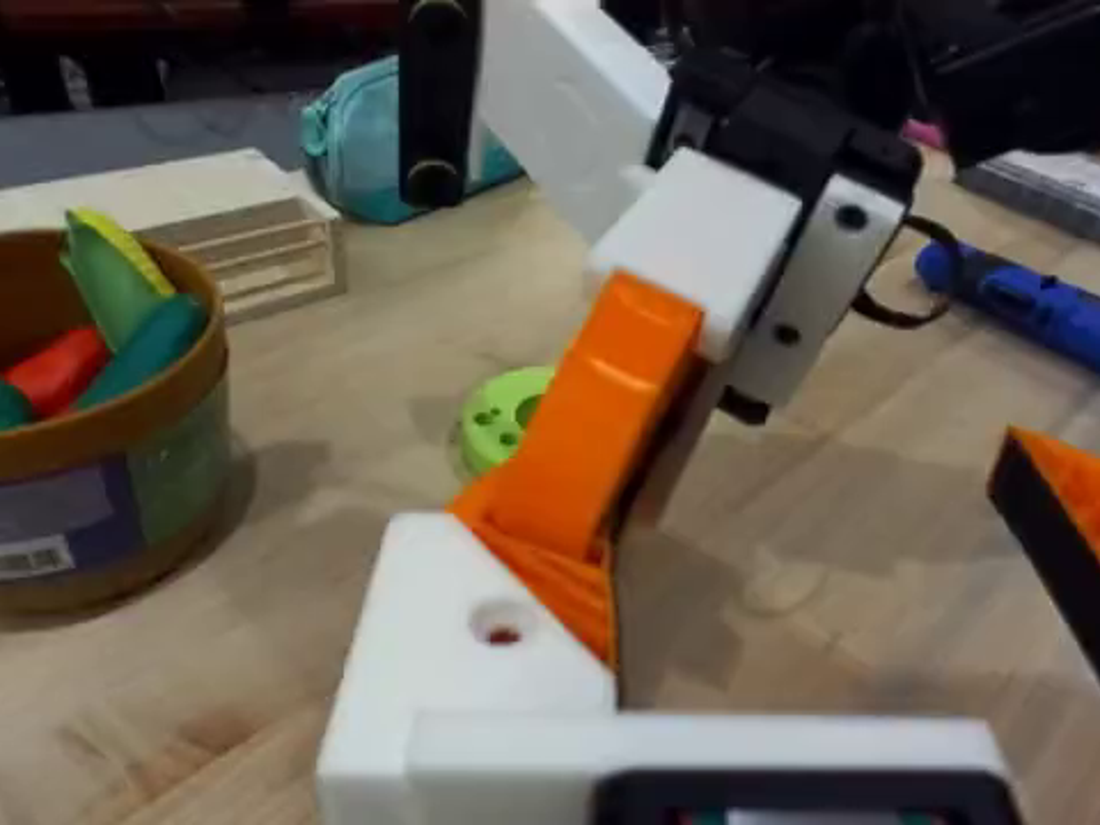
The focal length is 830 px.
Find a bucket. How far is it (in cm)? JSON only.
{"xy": [44, 436], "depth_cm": 25.8}
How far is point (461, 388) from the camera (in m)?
0.463
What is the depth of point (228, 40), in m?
1.326
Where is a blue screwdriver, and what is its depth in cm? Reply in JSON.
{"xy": [1066, 321], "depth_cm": 56.0}
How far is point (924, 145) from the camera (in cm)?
89.3
